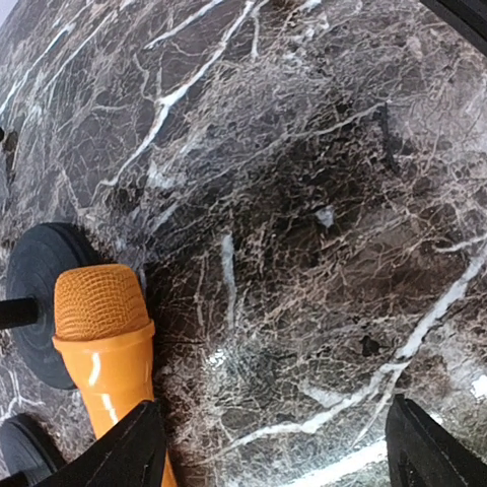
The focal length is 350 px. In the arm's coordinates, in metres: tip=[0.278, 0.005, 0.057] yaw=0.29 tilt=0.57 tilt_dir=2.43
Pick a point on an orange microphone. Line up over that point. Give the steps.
Orange microphone: at (105, 327)
Going straight down, the gripper lands at: (314, 369)
Offset right in the picture ≈ -0.074 m
Offset up in the picture ≈ 0.020 m
Picture right, in the arm's axes = (cos(yaw), sin(yaw)) = (cos(0.29), sin(0.29)) = (0.958, 0.286)
Picture up, in the arm's axes = (-sin(yaw), cos(yaw)) = (-0.286, 0.958)
Move = offset right × picture right + offset up × picture up = -0.074 × (0.958, 0.286) + 0.020 × (-0.286, 0.958) = (-0.077, -0.002) m
Target = tip + move = (0.278, 0.005) + (-0.077, -0.002) = (0.201, 0.003) m
Length of the move = √((-0.077)² + (-0.002)²) = 0.077 m
Lined up before moving (within 0.02 m)? 0.077 ≥ 0.02, so no
